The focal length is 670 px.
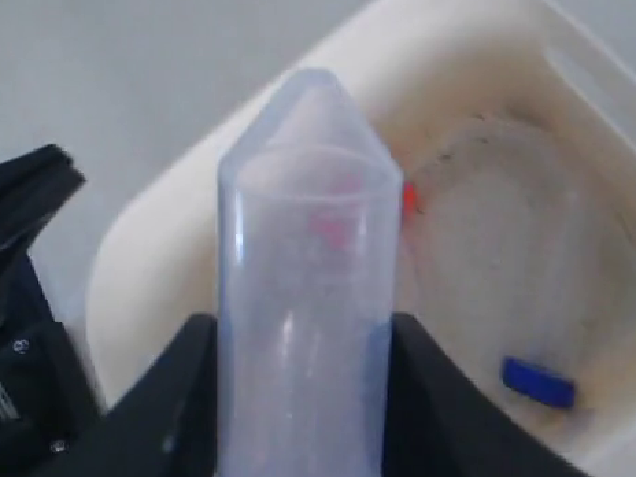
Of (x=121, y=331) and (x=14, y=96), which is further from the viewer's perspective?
(x=14, y=96)

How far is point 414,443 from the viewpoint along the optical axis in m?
0.085

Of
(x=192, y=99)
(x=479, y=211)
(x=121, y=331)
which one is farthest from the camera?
(x=192, y=99)

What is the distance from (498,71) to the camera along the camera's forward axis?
0.350 metres

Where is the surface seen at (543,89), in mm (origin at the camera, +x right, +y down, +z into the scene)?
(115, -76, 344)

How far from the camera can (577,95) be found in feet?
1.049

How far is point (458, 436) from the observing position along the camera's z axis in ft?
0.256

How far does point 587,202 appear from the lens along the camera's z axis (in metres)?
0.373

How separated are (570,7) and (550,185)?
0.109 m

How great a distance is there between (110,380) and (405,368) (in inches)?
9.58

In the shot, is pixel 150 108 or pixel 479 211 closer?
pixel 479 211

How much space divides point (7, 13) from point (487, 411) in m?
0.617

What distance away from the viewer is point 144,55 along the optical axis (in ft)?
1.684

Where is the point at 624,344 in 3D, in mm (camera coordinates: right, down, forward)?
(155, 53, 355)

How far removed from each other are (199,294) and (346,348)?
0.296 meters

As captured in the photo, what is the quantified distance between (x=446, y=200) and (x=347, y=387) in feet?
1.039

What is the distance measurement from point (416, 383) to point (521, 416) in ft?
0.974

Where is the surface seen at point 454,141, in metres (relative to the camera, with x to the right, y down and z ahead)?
(0.082, -0.058, 0.404)

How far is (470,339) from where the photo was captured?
1.257 ft

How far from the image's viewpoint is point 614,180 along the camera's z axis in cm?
36.8

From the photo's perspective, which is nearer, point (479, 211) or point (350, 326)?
point (350, 326)

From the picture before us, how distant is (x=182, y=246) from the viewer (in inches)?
13.86

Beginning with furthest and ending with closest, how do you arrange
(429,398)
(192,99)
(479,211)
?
(192,99) → (479,211) → (429,398)
